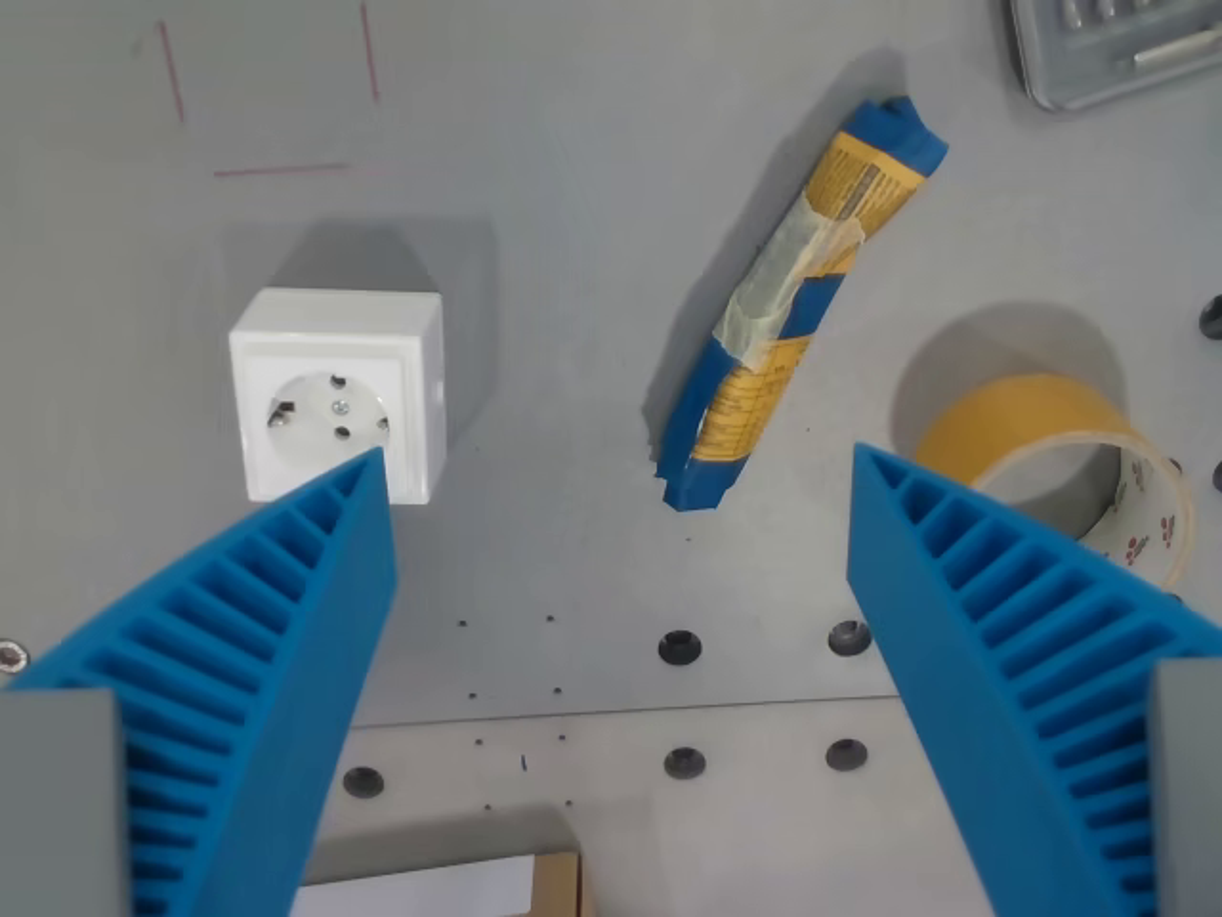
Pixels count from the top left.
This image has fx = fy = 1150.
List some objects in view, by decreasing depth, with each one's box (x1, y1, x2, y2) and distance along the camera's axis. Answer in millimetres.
1. yellow tape roll: [915, 374, 1195, 586], 425 mm
2. white power socket: [229, 287, 447, 504], 390 mm
3. clear plastic case: [1010, 0, 1222, 111], 368 mm
4. blue and yellow package: [657, 97, 947, 510], 362 mm

